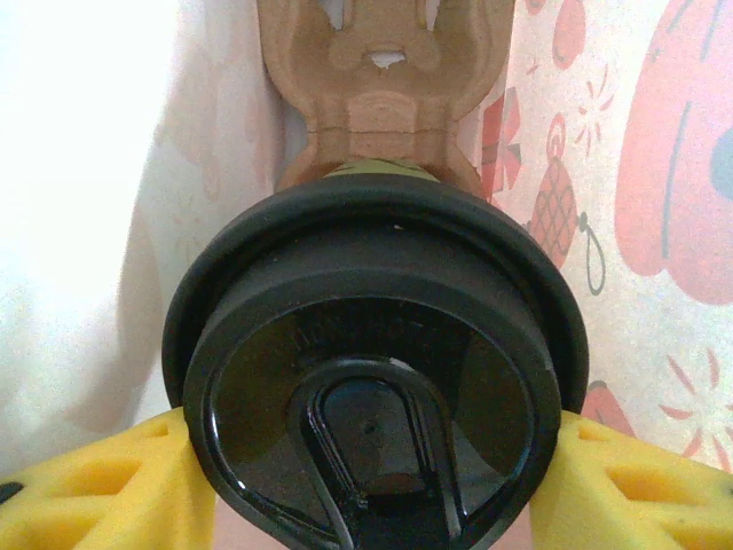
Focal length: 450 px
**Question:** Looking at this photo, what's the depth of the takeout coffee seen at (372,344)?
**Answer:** 75 mm.

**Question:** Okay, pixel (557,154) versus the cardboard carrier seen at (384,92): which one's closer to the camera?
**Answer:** Pixel (557,154).

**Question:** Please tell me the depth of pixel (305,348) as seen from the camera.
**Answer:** 76 mm.

